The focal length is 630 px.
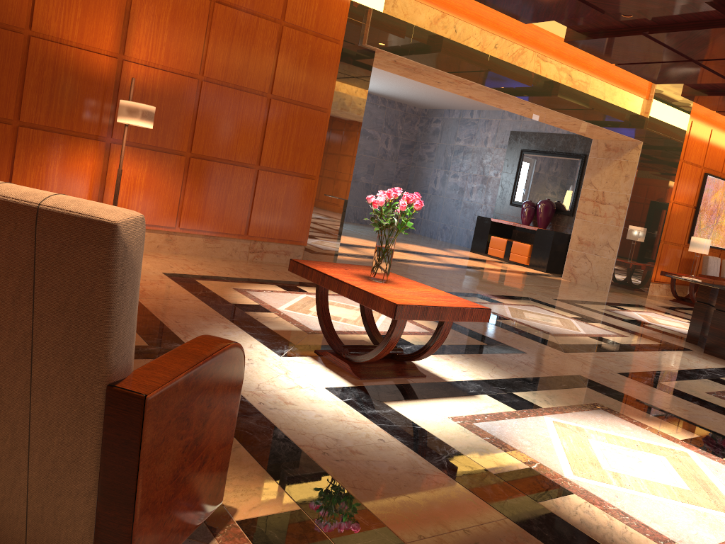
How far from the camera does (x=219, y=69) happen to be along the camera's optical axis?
658 cm

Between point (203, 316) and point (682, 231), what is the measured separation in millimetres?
11158

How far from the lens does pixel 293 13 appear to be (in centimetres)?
693

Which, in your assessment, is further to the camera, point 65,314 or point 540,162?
point 540,162

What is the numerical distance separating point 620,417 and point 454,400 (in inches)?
43.7

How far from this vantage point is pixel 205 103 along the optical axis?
21.5 feet

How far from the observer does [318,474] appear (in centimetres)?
239

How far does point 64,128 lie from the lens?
5.84 meters

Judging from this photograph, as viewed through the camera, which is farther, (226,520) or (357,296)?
(357,296)

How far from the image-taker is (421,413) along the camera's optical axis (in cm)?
327

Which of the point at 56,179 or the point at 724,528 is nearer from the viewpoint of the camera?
the point at 724,528

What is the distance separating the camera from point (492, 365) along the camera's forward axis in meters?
4.54

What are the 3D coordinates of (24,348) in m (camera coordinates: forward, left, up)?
(1.44, 0.78, -0.23)

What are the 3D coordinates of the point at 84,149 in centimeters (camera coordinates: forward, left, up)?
(598, 265, 93)

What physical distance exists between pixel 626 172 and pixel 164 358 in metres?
11.2

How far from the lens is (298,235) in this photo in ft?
24.6

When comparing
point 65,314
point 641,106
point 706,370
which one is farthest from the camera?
point 641,106

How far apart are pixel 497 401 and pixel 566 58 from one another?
746cm

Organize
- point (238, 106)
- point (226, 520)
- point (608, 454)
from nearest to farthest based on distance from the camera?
1. point (226, 520)
2. point (608, 454)
3. point (238, 106)

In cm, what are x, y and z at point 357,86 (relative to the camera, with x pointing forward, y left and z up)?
(763, 6, 195)

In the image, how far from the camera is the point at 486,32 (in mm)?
8648

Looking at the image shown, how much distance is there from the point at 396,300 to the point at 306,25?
468cm

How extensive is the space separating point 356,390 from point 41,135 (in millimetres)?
4131
